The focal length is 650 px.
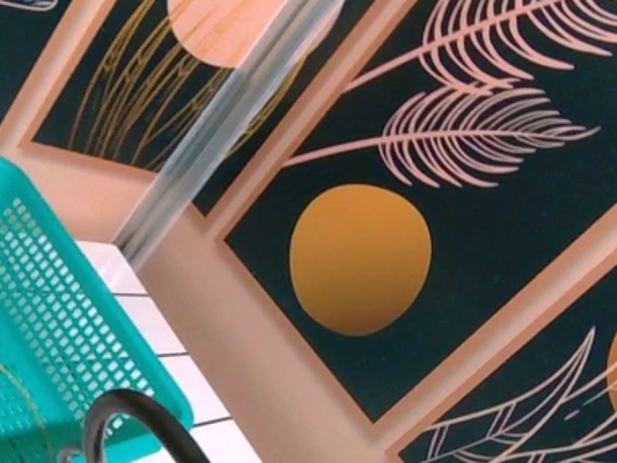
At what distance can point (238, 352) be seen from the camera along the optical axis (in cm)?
82.6

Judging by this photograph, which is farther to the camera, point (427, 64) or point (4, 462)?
point (427, 64)

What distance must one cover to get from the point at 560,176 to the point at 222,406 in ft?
1.46

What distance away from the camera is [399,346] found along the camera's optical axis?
729 millimetres

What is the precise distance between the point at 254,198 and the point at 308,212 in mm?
82

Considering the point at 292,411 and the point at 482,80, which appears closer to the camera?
the point at 482,80

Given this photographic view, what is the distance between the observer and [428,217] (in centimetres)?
72.9

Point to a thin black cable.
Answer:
(171, 449)

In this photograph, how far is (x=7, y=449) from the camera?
0.49 meters

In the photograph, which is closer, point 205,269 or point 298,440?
point 298,440

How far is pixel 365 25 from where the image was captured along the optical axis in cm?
78.7

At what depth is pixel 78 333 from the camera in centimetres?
56.9

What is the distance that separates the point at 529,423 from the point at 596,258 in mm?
175

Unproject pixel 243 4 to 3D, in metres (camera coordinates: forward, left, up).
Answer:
(0.755, 0.076, 0.257)

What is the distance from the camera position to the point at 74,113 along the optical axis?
0.70 meters

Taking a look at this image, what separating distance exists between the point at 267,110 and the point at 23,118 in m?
0.31

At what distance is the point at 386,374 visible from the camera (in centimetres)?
73.3

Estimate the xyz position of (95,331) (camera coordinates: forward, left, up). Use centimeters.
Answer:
(56.3, 19.3, -9.0)
